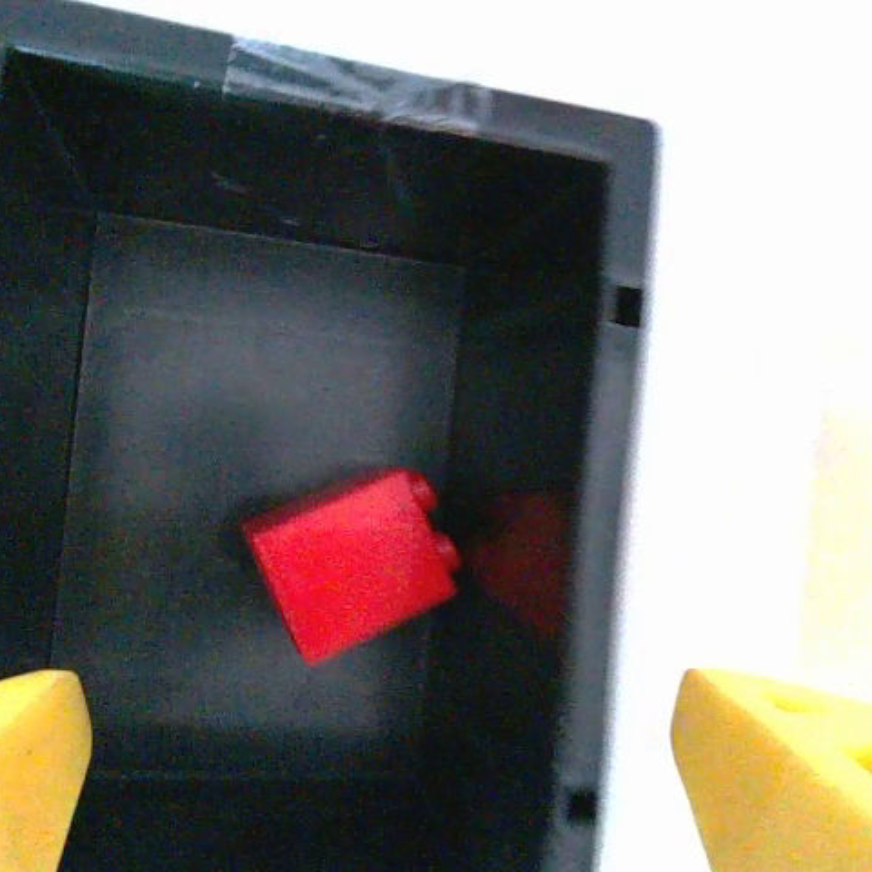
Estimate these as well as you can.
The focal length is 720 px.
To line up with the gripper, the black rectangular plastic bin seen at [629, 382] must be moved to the left in this image.
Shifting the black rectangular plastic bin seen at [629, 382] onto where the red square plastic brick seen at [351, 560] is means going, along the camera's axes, 0.050 m to the left, 0.037 m down and 0.033 m forward.
